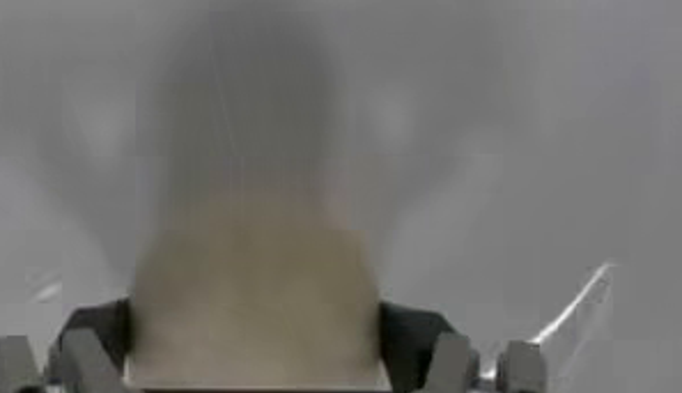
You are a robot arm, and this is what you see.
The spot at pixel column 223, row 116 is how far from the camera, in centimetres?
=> 26.0 centimetres, roughly.
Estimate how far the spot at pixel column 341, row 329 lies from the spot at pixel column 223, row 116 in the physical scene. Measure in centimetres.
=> roughly 8.7 centimetres
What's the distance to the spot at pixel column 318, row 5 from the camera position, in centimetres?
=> I'd say 26.4 centimetres.
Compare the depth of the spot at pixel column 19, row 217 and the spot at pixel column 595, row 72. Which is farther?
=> Farther: the spot at pixel column 595, row 72
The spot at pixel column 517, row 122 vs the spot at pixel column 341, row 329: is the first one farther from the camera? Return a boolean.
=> true
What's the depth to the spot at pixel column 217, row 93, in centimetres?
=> I'd say 25.8 centimetres.
